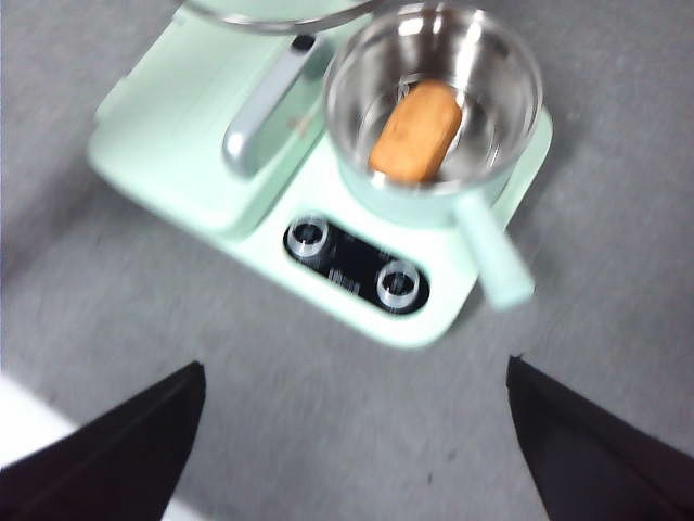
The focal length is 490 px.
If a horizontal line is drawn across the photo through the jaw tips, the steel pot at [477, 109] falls above it.
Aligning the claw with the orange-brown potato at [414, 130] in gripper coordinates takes 4 cm right and 3 cm up.
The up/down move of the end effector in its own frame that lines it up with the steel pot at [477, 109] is 4 cm up.
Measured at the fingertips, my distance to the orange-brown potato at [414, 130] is 26 cm.
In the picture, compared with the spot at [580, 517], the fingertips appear higher.
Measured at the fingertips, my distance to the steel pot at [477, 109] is 31 cm.
